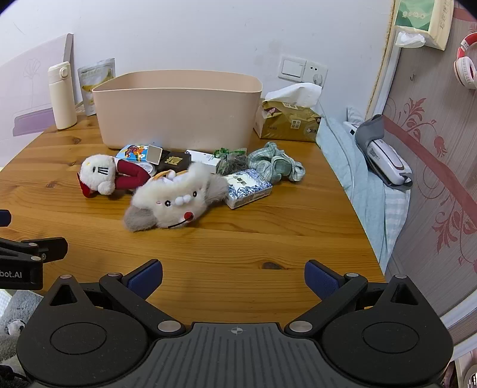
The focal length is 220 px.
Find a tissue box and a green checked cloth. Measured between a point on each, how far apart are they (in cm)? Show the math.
Tissue box: at (279, 120), depth ≈ 41.0 cm
Green checked cloth: at (264, 163), depth ≈ 31.4 cm
Gap across the image ≈ 11.9 cm
Depth gap = 41.0 - 31.4 = 9.6 cm
Straight-line distance = √(gap across the image² + depth gap²) = √(11.9² + 9.6²) = 15.3 cm
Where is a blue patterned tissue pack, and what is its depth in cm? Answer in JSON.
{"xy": [247, 186], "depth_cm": 27.8}
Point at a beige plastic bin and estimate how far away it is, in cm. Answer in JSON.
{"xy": [173, 109], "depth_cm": 30.1}
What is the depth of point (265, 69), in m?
0.64
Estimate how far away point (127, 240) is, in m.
0.22
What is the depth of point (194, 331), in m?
0.06
